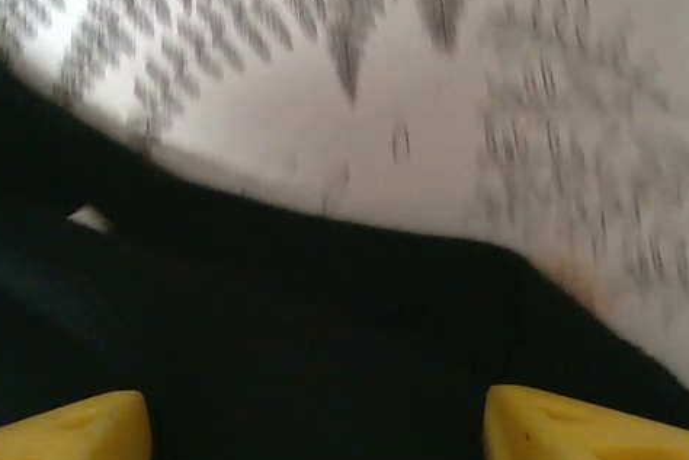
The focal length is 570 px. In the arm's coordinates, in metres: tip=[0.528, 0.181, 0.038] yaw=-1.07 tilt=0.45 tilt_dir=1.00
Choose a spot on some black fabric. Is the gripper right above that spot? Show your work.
Black fabric: at (313, 360)
Where the gripper would land: (319, 410)
Gap right in the picture ≈ -0.002 m
Gap up in the picture ≈ 0.008 m
Picture right, in the arm's axes = (cos(yaw), sin(yaw)) = (cos(-1.07), sin(-1.07)) = (0.480, -0.877)
Picture up, in the arm's axes = (-sin(yaw), cos(yaw)) = (0.877, 0.480)
Move = gap right × picture right + gap up × picture up = -0.002 × (0.480, -0.877) + 0.008 × (0.877, 0.480) = (0.006, 0.006) m
Goal = tip + move = (0.528, 0.181) + (0.006, 0.006) = (0.534, 0.187) m
Distance to move = √(0.006² + 0.006²) = 0.008 m
Lined up (within 0.02 m)? 0.008 < 0.02, so yes
